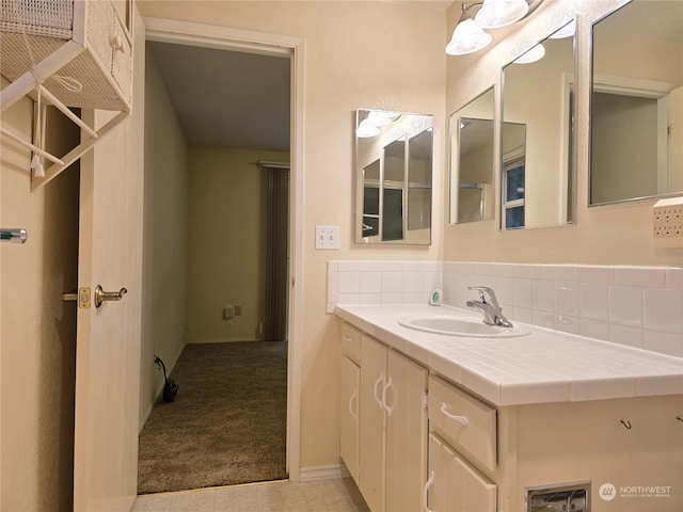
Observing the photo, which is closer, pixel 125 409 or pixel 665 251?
pixel 665 251

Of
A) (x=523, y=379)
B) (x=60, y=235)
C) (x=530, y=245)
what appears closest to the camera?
(x=523, y=379)

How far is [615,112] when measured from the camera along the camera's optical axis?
1137 mm

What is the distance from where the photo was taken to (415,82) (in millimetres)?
2064

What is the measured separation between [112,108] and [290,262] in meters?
1.04

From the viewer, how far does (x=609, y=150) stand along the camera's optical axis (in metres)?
1.15

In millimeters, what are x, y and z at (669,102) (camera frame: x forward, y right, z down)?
(986, 813, -379)

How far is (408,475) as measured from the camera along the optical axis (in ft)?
3.81

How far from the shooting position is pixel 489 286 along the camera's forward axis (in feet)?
5.47

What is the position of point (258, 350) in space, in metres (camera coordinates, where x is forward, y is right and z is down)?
(4.58, -0.95, 1.09)

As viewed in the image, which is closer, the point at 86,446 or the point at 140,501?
the point at 86,446

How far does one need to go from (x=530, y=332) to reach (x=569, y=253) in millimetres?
284

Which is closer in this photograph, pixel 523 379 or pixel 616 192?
pixel 523 379

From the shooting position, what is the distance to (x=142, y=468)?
2.01 metres

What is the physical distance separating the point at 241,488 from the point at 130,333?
91cm

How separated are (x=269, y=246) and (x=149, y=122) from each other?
2.71 metres

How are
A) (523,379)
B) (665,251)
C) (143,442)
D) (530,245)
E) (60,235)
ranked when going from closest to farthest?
1. (523,379)
2. (665,251)
3. (60,235)
4. (530,245)
5. (143,442)

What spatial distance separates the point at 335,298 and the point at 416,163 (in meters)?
0.81

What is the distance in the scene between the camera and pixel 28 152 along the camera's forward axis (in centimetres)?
99

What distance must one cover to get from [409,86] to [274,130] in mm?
2644

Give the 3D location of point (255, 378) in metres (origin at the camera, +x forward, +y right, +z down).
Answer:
(3.50, -0.76, 1.08)

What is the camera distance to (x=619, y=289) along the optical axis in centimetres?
109

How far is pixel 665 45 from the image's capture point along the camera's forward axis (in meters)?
1.01
